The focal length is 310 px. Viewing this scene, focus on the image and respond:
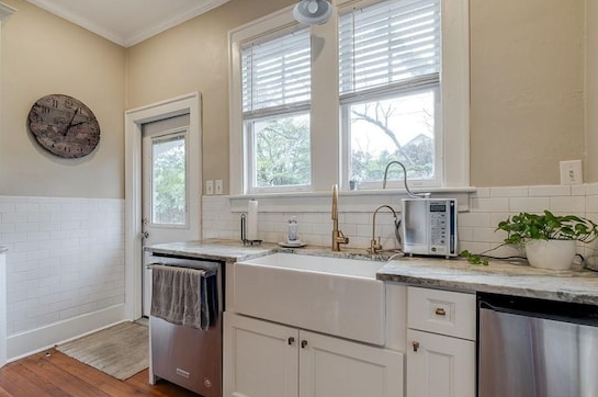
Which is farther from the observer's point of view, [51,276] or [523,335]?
[51,276]

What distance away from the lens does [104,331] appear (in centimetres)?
273

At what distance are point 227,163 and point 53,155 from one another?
1.52 metres

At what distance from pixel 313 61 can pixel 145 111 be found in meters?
1.81

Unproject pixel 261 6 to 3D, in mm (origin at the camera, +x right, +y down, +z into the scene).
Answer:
(-292, -1467, 2416)

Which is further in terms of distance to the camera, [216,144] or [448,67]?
[216,144]

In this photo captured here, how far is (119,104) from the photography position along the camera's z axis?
10.2 ft

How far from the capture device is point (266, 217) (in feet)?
7.70

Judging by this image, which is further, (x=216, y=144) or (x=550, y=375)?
(x=216, y=144)

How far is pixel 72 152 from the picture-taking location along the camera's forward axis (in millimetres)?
2667

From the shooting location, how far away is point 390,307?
1264mm

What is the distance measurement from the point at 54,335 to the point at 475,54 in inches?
144

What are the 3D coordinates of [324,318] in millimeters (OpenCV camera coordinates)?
(109, 535, 1357)

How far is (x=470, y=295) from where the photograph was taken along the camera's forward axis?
1.13 m

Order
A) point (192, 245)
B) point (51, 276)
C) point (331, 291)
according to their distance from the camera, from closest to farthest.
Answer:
1. point (331, 291)
2. point (192, 245)
3. point (51, 276)

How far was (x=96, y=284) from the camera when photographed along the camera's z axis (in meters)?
2.81

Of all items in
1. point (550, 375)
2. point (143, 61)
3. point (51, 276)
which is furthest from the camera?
point (143, 61)

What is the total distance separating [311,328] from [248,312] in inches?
14.1

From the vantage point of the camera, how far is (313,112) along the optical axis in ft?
7.12

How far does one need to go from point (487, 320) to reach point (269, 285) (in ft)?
2.94

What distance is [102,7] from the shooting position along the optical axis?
2.66 metres

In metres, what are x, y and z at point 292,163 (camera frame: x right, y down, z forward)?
(-0.05, -0.25, 2.31)

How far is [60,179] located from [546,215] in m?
3.38
